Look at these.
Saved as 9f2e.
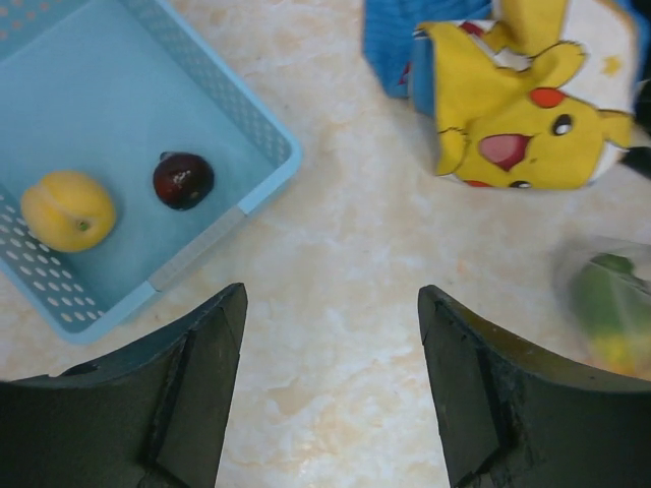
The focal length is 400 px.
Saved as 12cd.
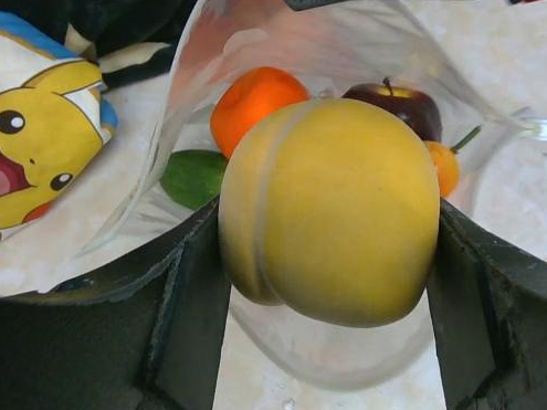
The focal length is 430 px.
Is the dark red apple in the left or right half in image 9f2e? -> left
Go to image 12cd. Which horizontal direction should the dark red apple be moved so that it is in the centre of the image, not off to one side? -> left
